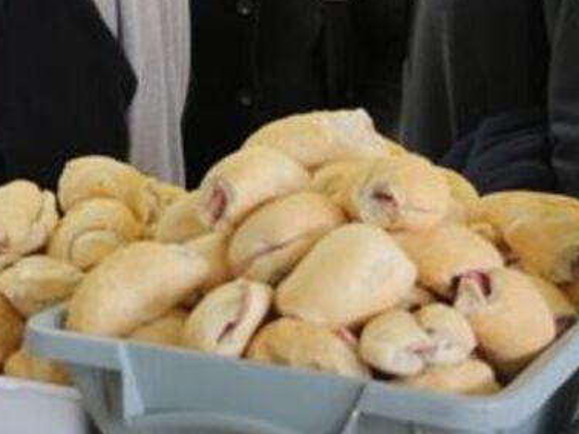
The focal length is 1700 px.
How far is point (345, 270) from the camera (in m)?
0.995
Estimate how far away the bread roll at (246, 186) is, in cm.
109.4
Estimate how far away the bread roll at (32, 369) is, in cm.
110.7
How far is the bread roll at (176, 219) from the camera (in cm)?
113.7
